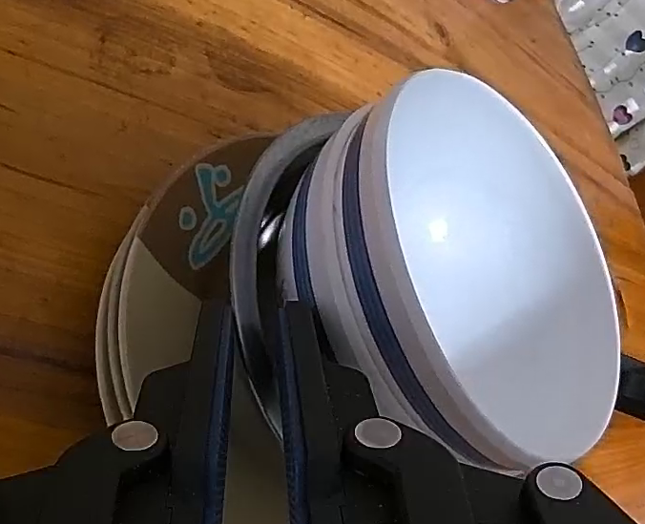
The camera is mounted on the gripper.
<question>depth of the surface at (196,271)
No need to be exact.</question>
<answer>17cm</answer>
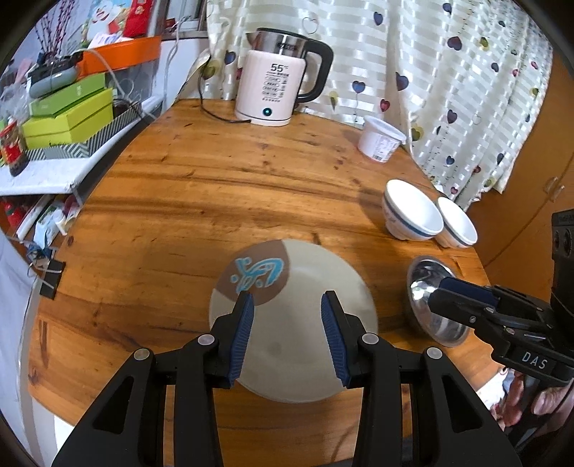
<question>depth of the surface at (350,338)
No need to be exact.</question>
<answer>8cm</answer>
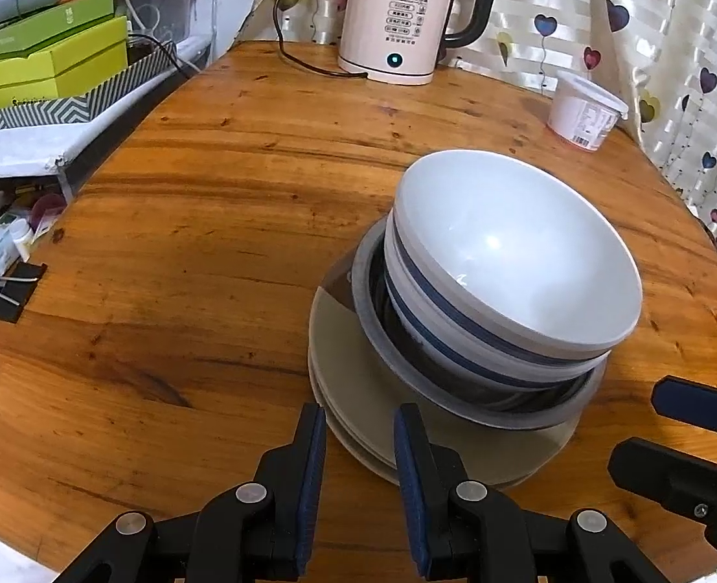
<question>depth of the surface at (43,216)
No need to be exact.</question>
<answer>56cm</answer>
